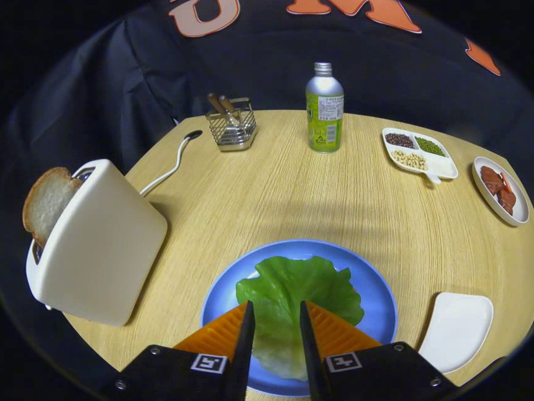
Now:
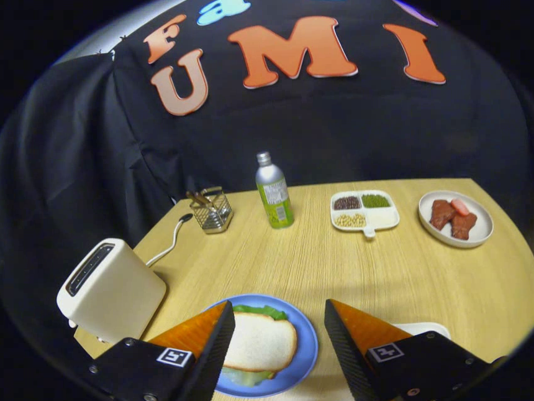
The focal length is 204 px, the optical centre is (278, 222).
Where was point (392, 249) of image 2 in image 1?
[452, 203]
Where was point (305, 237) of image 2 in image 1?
[357, 167]
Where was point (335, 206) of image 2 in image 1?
[388, 140]
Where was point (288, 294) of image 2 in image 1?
[347, 239]
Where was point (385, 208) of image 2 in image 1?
[442, 157]
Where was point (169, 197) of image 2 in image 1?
[171, 118]
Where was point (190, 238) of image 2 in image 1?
[199, 157]
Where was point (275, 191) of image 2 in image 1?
[332, 105]
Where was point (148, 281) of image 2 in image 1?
[142, 218]
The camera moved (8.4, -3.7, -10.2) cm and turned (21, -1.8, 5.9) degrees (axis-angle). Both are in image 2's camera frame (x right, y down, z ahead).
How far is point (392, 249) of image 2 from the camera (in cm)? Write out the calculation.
Match in image 1: (452, 203)
Lens distortion: too large to triangulate
Depth by eye ≈ 34.3 cm
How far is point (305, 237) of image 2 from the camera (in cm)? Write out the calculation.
Match in image 1: (357, 167)
Lens distortion: too large to triangulate
Depth by eye ≈ 44.6 cm
